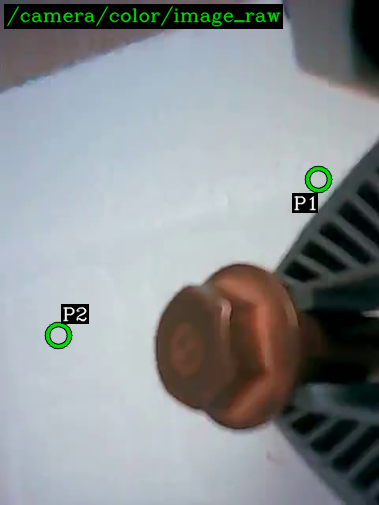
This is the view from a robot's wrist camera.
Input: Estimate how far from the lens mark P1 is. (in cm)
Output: 33.2 centimeters
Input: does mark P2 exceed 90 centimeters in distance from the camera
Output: No
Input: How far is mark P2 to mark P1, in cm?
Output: 28.8 centimeters
